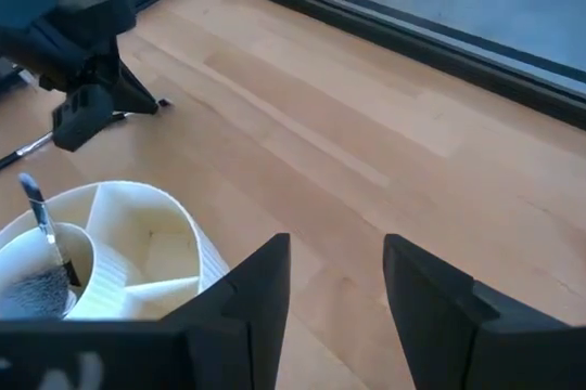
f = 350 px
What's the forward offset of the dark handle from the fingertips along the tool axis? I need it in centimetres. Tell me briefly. 28.3 cm forward.
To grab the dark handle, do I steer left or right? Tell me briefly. Left, judging by the image.
